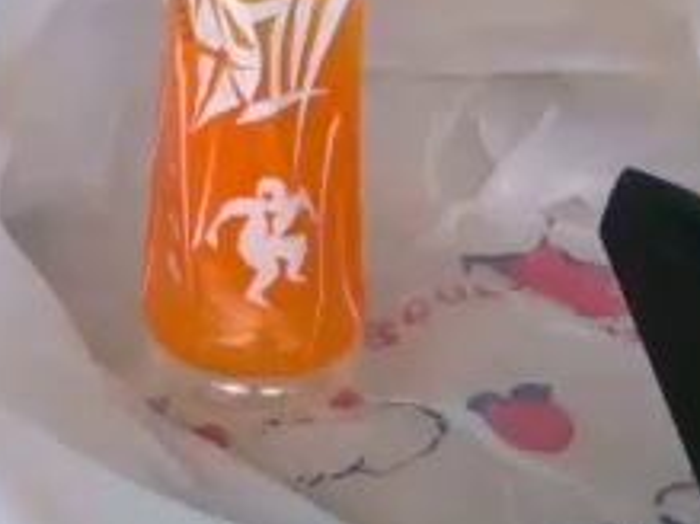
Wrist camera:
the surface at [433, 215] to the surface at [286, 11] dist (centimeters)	17.2
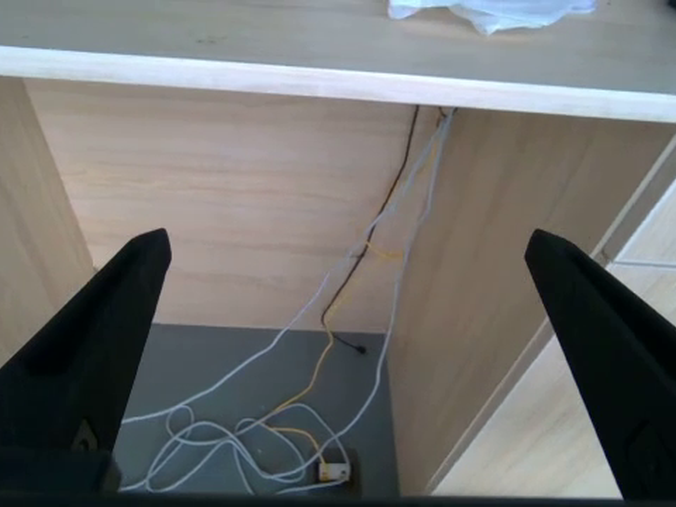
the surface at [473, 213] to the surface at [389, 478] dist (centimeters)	70.3
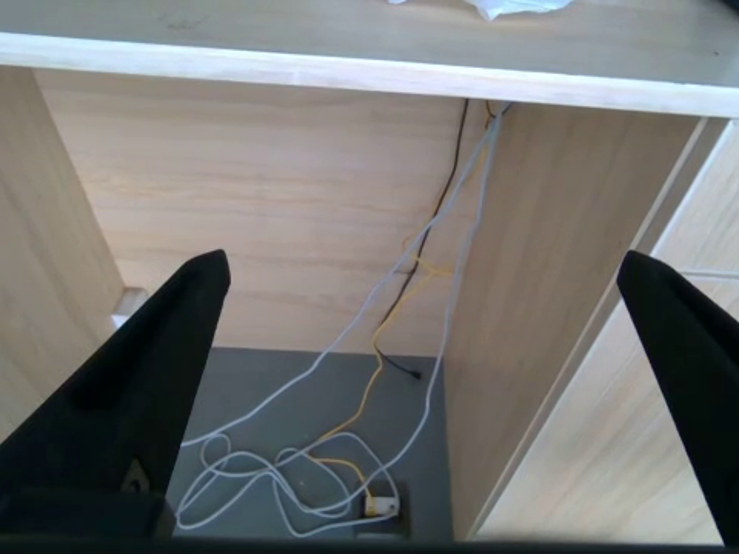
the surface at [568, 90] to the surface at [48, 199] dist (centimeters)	95.3
